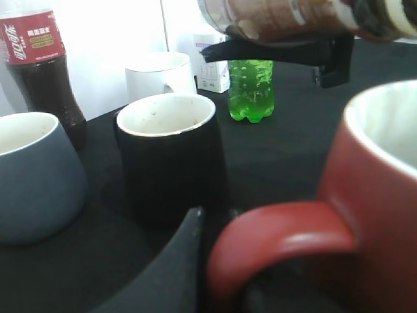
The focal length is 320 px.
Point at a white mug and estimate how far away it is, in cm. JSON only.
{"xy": [159, 74], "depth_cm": 36.0}
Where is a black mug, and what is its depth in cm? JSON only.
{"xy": [171, 163], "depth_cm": 23.2}
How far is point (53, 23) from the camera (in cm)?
32.9
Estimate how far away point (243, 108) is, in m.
0.408
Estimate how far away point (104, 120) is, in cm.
45.4
